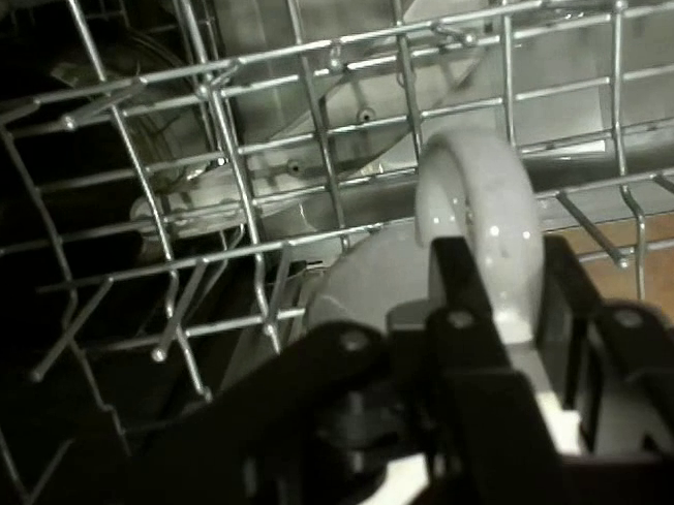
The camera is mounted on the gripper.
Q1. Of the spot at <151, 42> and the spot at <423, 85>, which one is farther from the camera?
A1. spot at <151, 42>

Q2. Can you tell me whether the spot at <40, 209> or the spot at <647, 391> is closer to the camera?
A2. spot at <647, 391>

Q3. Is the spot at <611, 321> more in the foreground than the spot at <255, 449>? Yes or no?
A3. no

